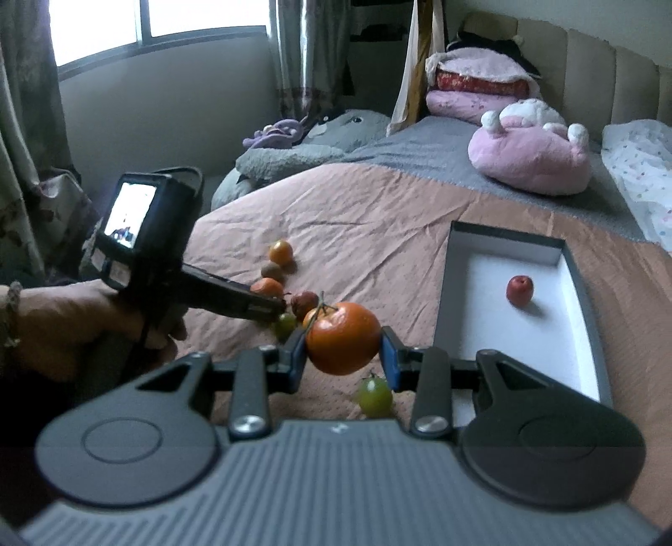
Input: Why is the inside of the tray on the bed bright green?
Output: The inside of the tray is white, not bright green.
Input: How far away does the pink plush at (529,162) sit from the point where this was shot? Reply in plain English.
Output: The depth of the pink plush at (529,162) is 537 mm.
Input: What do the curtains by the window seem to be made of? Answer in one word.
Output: Fabric
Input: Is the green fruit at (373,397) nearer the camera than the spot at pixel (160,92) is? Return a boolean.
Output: True
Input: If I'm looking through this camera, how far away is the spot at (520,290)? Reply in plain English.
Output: The distance from the camera to the spot at (520,290) is 315 mm.
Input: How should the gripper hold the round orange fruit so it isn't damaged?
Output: Gently, without squeezing hard
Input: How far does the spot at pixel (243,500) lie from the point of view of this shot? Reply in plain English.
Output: The depth at the spot at pixel (243,500) is 35 mm.
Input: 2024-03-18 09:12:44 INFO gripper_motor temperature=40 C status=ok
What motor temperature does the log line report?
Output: 40 C
